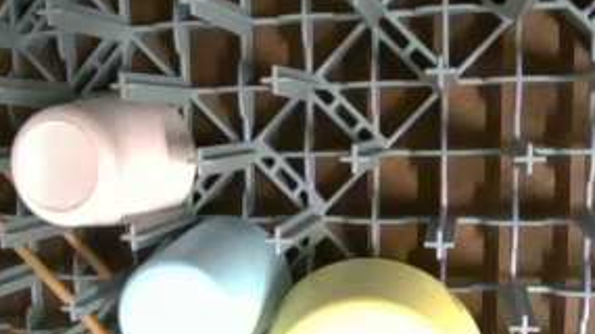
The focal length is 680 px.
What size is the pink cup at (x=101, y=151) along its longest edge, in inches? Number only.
3.7

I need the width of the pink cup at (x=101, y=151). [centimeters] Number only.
6.2

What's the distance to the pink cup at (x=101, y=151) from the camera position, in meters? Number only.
0.317

